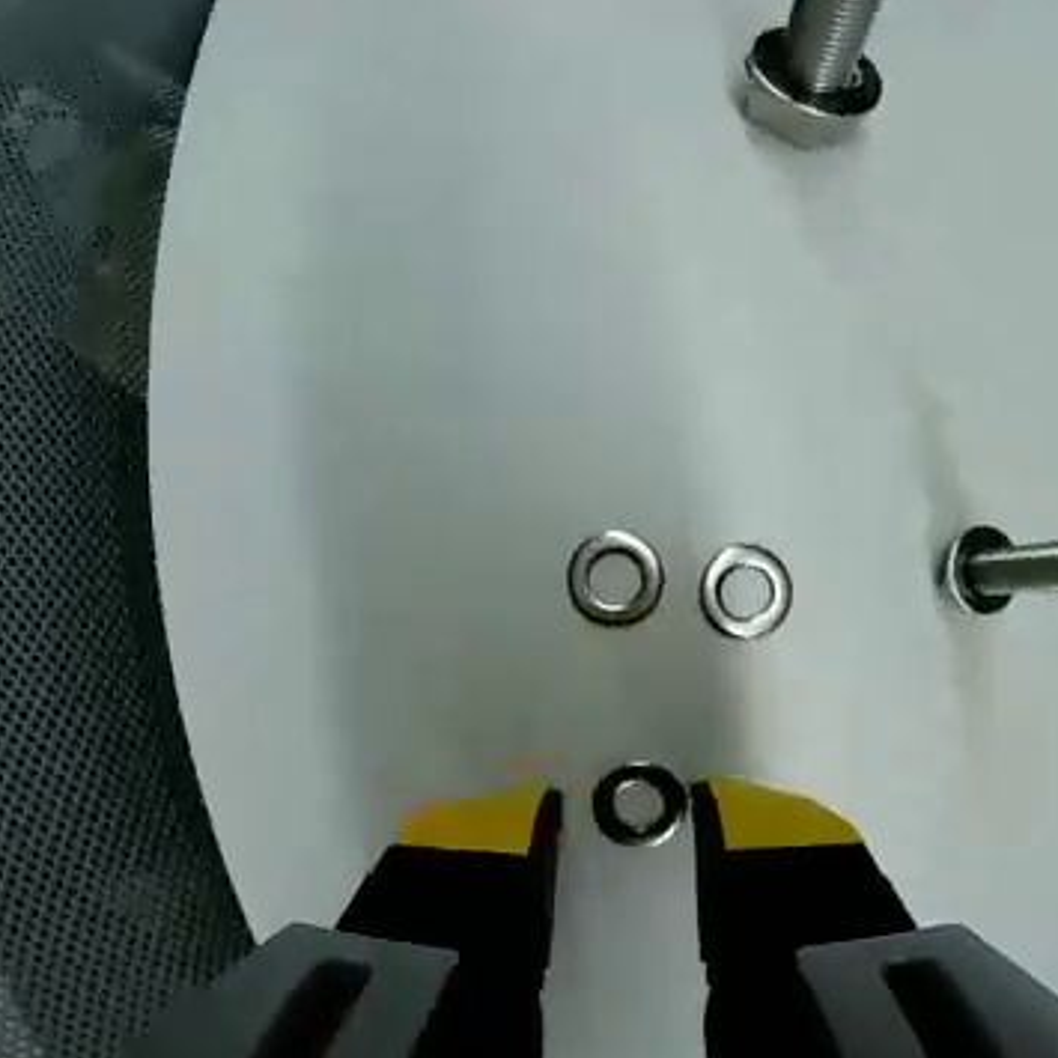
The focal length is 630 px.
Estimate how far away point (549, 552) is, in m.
0.13
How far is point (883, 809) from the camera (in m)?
0.12
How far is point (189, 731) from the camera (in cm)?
12.4
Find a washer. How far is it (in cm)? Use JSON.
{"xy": [743, 555], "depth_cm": 12.7}
